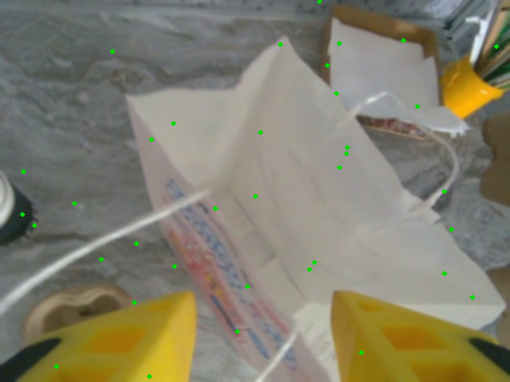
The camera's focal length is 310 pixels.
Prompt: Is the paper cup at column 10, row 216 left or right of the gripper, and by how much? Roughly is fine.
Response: 0.26 meters to the left

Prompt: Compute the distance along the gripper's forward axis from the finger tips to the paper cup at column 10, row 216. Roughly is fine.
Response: 0.21 meters

